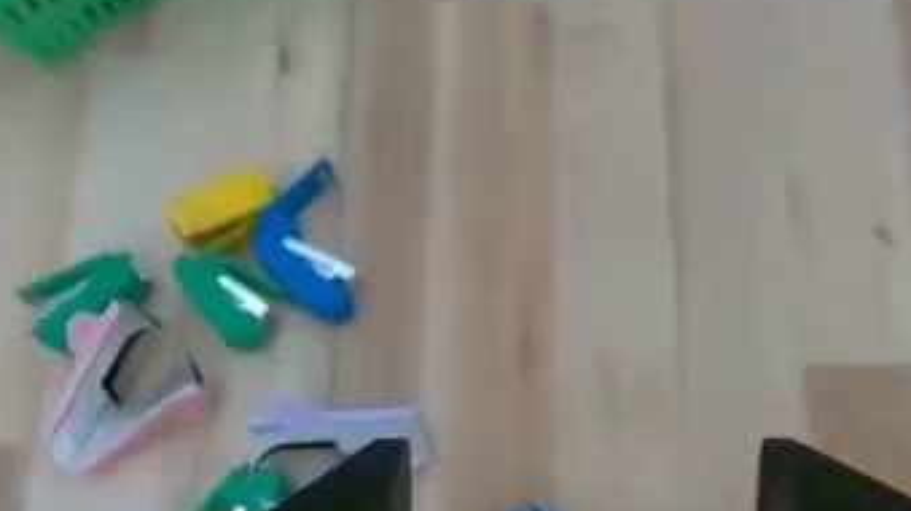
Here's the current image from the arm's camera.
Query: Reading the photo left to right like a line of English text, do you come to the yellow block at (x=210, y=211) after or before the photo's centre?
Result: before
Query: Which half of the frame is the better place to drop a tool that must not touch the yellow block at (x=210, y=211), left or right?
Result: right
